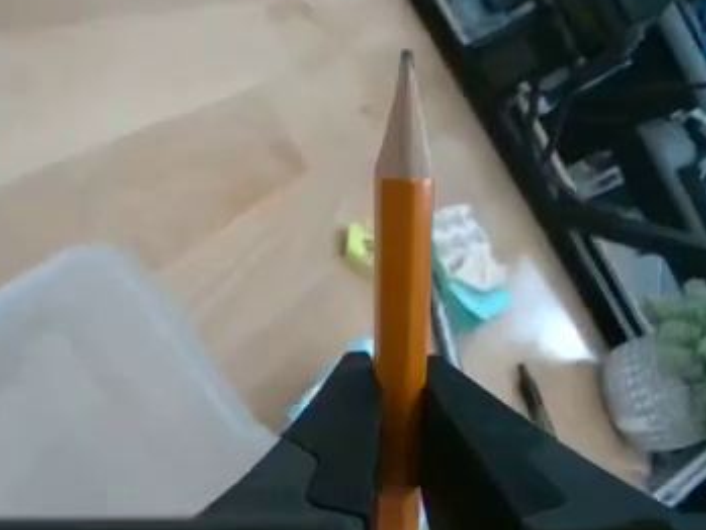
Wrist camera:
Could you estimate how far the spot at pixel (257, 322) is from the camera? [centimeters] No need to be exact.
26 cm.
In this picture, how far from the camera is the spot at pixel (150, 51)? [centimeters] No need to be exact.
28 cm.
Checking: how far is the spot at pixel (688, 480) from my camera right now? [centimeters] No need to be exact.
55 cm.
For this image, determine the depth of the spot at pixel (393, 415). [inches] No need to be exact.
4 in.
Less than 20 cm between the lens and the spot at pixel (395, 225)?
Yes.
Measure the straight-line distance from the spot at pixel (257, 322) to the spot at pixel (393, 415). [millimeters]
178 mm.
